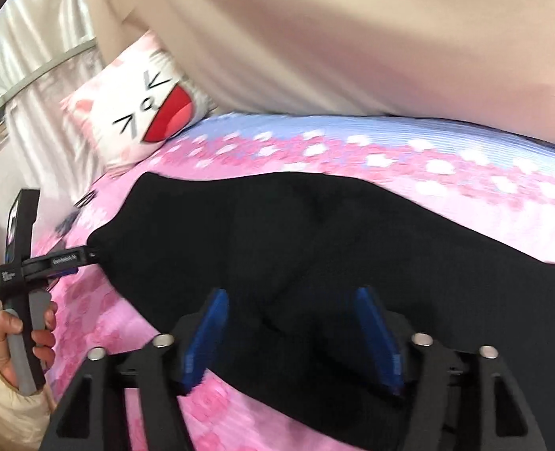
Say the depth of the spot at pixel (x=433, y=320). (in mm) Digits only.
121
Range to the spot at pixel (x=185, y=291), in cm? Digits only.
19
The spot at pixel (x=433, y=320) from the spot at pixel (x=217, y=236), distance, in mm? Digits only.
191
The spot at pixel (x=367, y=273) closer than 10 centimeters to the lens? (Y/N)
N
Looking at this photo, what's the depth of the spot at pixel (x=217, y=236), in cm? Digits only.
23
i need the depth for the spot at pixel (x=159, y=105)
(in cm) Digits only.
51
